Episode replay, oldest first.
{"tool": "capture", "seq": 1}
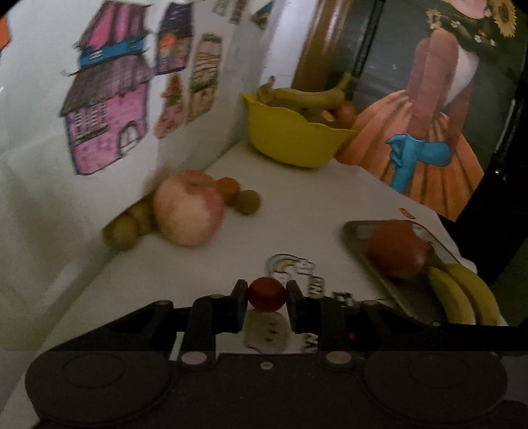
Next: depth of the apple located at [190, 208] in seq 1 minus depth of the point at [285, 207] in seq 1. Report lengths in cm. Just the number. -13.5
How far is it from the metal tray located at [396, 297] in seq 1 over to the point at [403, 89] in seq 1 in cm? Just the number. 70.8
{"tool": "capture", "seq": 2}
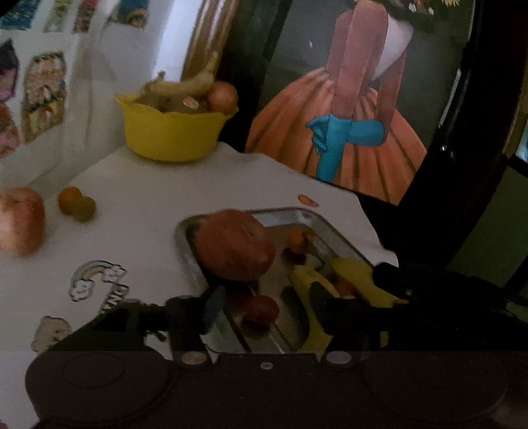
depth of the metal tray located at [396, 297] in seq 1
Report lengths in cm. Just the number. 21.4
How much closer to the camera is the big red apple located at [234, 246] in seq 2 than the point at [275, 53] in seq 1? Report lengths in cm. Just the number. 25.9
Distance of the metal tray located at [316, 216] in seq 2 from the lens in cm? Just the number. 34.5
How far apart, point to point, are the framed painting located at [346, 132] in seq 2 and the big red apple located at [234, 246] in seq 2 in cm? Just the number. 65.9
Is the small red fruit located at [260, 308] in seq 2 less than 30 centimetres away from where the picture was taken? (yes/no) Yes.
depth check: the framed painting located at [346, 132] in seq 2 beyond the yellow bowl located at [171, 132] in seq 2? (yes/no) Yes.
